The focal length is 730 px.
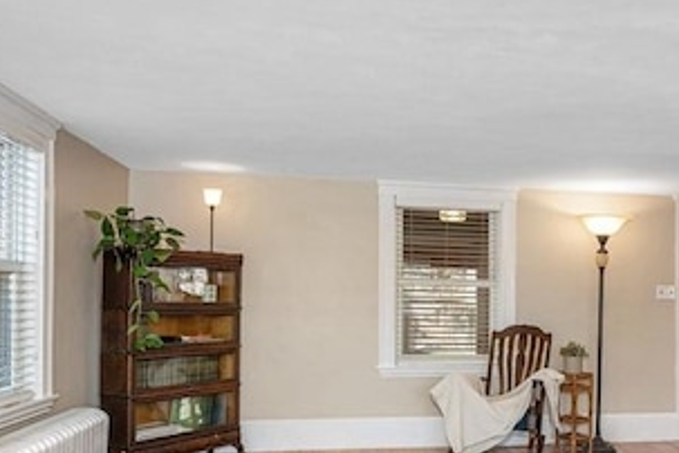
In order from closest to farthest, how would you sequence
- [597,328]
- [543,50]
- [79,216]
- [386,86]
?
[543,50], [386,86], [79,216], [597,328]

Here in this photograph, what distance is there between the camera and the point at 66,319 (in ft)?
15.5

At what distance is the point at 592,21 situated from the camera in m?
2.42

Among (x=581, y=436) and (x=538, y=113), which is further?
(x=581, y=436)

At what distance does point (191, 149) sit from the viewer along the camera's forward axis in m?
5.00

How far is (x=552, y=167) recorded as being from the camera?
494cm

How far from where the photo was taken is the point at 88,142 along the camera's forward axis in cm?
498

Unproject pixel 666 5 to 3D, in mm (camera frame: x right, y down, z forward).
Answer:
(1053, -716, 2246)

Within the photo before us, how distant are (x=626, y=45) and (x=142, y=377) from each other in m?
3.70

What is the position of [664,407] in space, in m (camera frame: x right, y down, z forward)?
(2.79, 1.55, 5.78)

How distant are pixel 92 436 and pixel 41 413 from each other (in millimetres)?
337

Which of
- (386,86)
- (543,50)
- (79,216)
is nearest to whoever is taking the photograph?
(543,50)

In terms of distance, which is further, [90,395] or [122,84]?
[90,395]

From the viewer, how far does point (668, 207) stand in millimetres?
5925

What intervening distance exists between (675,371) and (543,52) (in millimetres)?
4174

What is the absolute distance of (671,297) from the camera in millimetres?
5860

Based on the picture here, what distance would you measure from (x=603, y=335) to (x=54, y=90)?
4.34 m

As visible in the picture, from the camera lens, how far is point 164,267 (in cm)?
525

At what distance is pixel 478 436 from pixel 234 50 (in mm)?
3129

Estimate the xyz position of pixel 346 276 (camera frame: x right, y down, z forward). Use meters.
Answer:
(0.08, 0.41, 5.89)

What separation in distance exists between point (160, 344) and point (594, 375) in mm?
3380

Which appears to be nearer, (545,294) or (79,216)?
(79,216)

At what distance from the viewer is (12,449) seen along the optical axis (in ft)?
10.8
